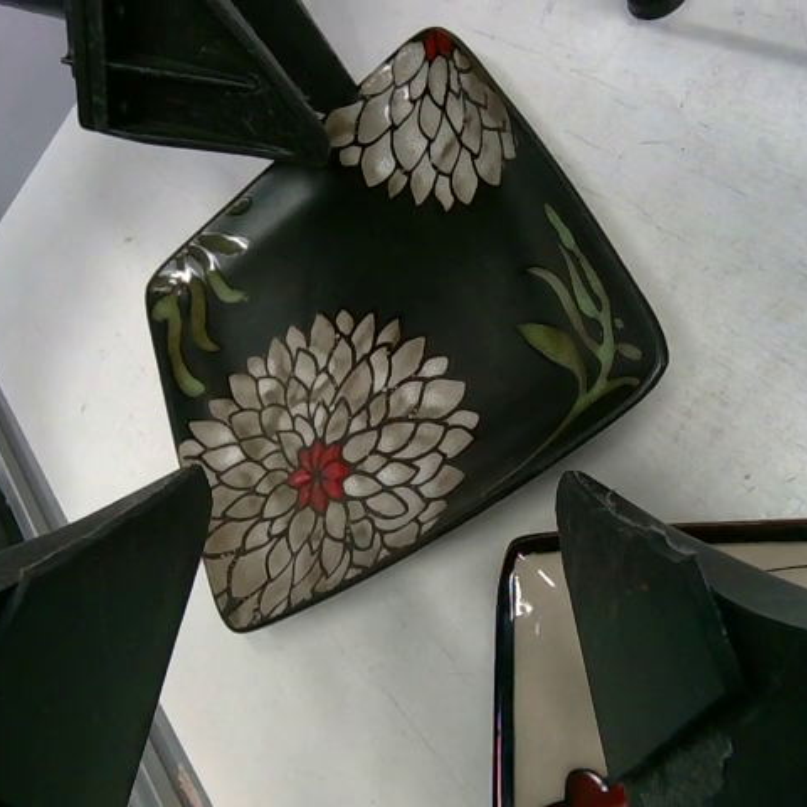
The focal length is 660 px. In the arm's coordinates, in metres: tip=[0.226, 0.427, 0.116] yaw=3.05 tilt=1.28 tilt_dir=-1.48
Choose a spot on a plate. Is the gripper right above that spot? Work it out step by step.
Plate: pixel (406, 320)
Spot straight below the gripper: (512, 534)
Error right in the image ≈ -0.043 m
Error up in the image ≈ 0.090 m
Image right, in the arm's axes = (cos(yaw), sin(yaw)) = (cos(3.05), sin(3.05)) = (-0.996, 0.091)
Image up, in the arm's axes = (-sin(yaw), cos(yaw)) = (-0.091, -0.996)
Move = error right × image right + error up × image up = -0.043 × (-0.996, 0.091) + 0.090 × (-0.091, -0.996) = (0.035, -0.094) m
Target = tip + move = (0.226, 0.427) + (0.035, -0.094) = (0.261, 0.333) m
Length of the move = √(0.035² + (-0.094)²) = 0.100 m
Lined up (within 0.02 m)? 0.100 ≥ 0.02, so no
